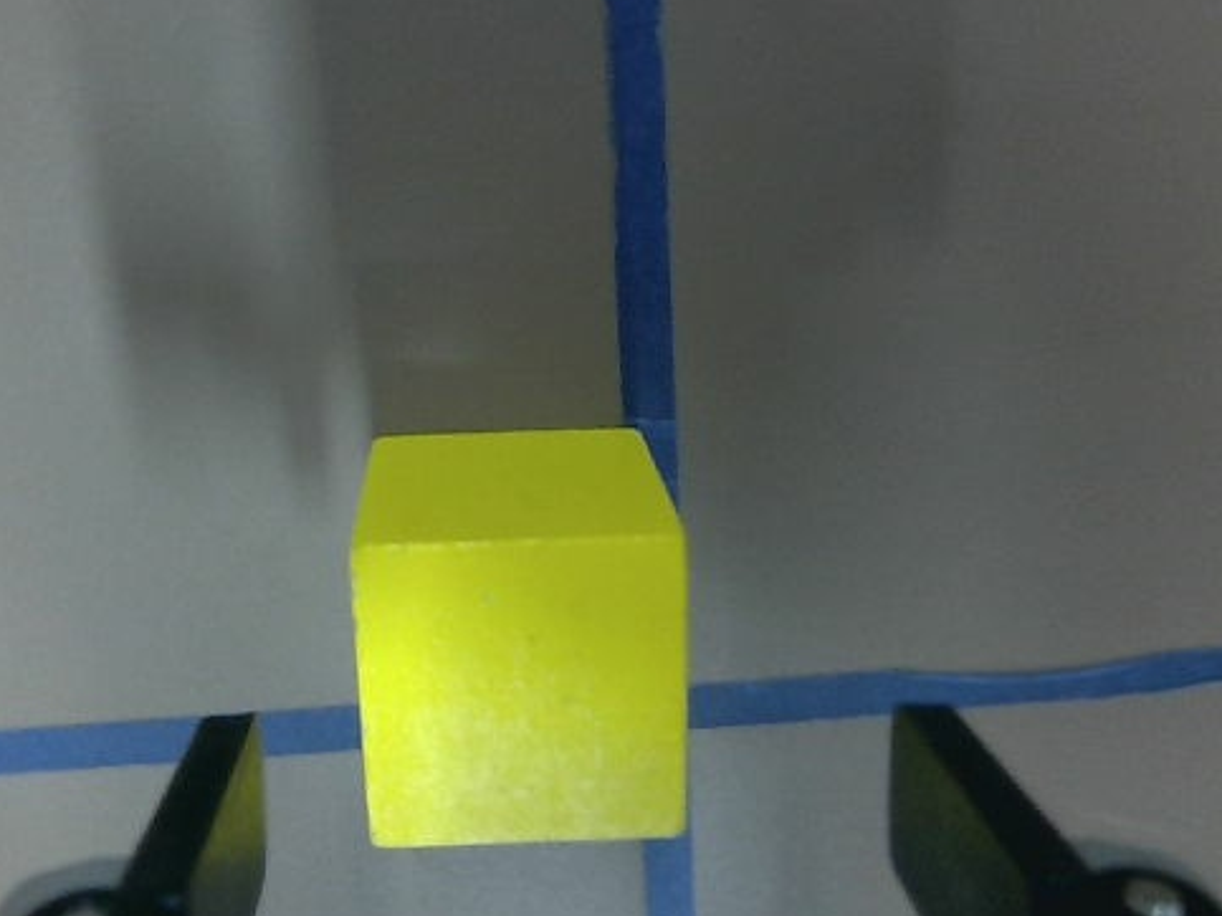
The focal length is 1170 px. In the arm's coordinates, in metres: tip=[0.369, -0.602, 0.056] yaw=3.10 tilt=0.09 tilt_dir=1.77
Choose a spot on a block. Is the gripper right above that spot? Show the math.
Block: at (527, 664)
Going straight down, the gripper lands at: (560, 687)
Gap right in the image ~ -0.005 m
Gap up in the image ~ 0.005 m
Image right, in the arm's axes = (cos(yaw), sin(yaw)) = (cos(3.10), sin(3.10)) = (-0.999, 0.042)
Image up, in the arm's axes = (-sin(yaw), cos(yaw)) = (-0.042, -0.999)
Move = gap right * image right + gap up * image up = -0.005 * (-0.999, 0.042) + 0.005 * (-0.042, -0.999) = (0.005, -0.005) m
Target = tip + move = (0.369, -0.602) + (0.005, -0.005) = (0.374, -0.607) m
Length of the move = sqrt(0.005**2 + (-0.005)**2) = 0.007 m
Lined up (within 0.02 m)? 0.007 < 0.02, so yes
